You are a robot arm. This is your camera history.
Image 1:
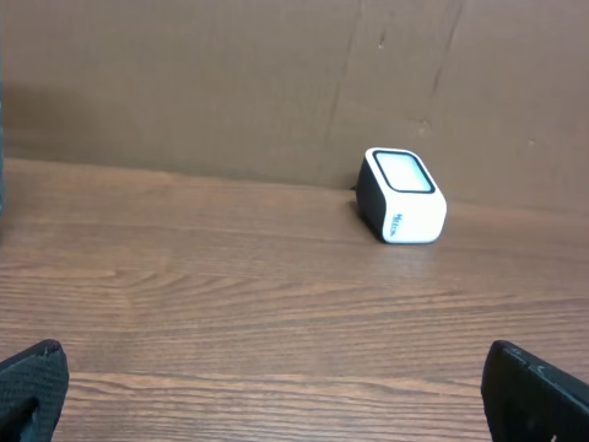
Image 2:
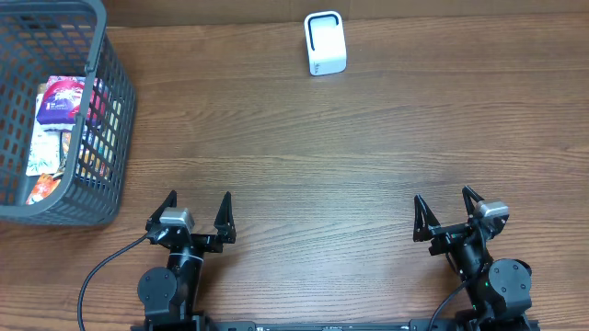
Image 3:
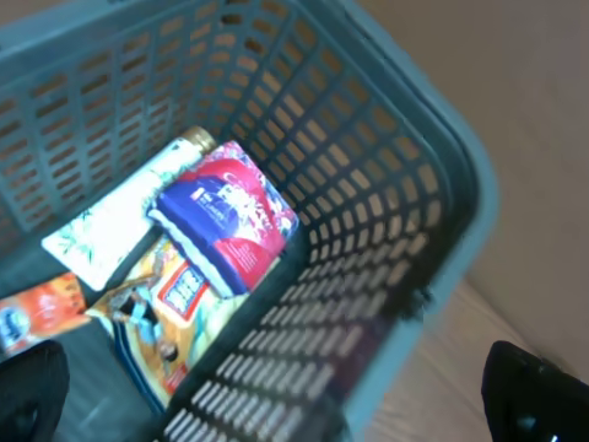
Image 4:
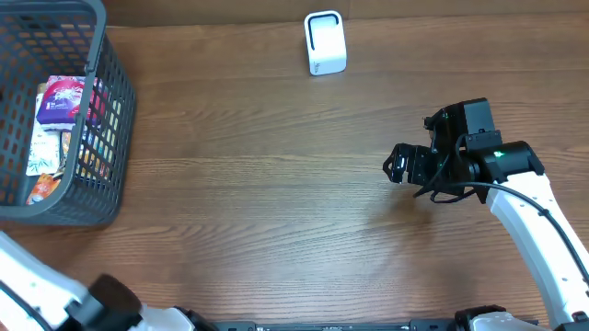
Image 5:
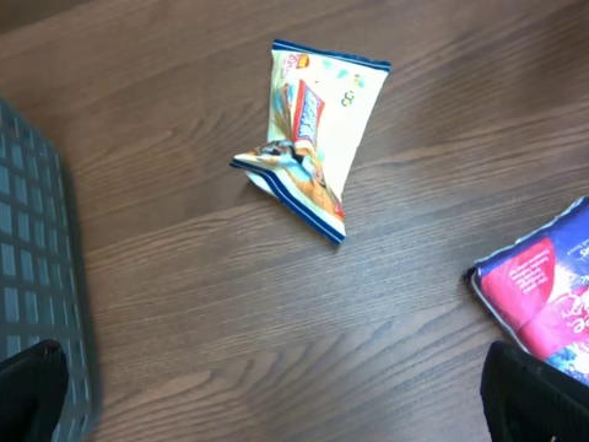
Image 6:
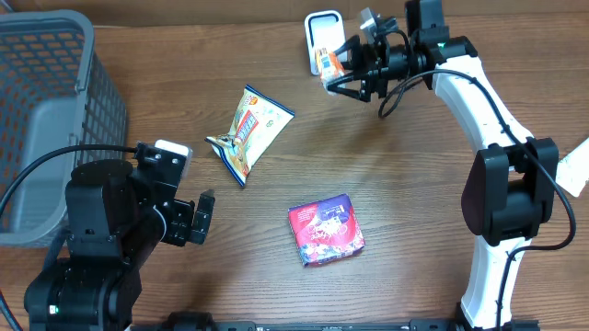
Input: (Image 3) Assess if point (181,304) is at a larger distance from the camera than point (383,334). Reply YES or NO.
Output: YES
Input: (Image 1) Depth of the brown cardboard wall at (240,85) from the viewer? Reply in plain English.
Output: The depth is 569 mm.
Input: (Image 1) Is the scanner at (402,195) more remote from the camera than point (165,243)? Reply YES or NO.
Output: YES
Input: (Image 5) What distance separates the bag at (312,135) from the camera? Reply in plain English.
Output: 398 mm.
